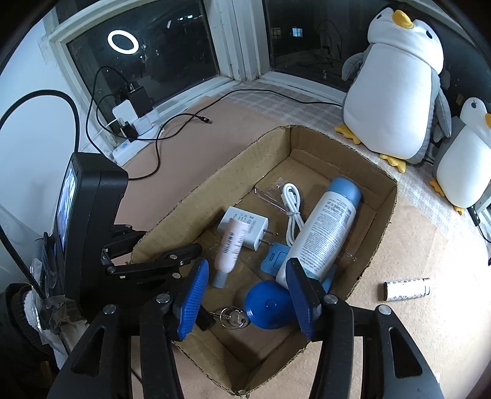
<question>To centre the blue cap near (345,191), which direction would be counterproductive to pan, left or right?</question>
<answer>left</answer>
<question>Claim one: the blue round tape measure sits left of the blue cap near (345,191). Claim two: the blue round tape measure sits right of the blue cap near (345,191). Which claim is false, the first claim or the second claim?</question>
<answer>the second claim</answer>
